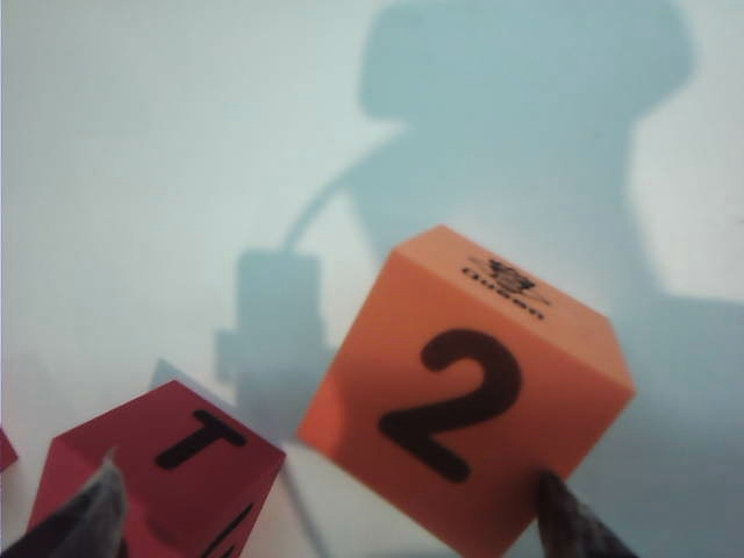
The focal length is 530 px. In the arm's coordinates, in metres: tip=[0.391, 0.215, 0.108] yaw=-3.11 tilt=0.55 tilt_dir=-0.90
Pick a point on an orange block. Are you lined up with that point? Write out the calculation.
Orange block: pixel (465, 394)
Spot straight below the gripper: (374, 436)
Gap right in the image ≈ 0.019 m
Gap up in the image ≈ 0.012 m
Image right, in the arm's axes = (cos(yaw), sin(yaw)) = (cos(-3.11), sin(-3.11)) = (-1.000, -0.032)
Image up, in the arm's axes = (-sin(yaw), cos(yaw)) = (0.032, -1.000)
Move = gap right · image right + gap up · image up = 0.019 · (-1.000, -0.032) + 0.012 · (0.032, -1.000) = (-0.019, -0.013) m
Target = tip + move = (0.391, 0.215) + (-0.019, -0.013) = (0.372, 0.202) m
Length of the move = √((-0.019)² + (-0.013)²) = 0.023 m
Lined up (within 0.02 m)? 0.023 ≥ 0.02, so no
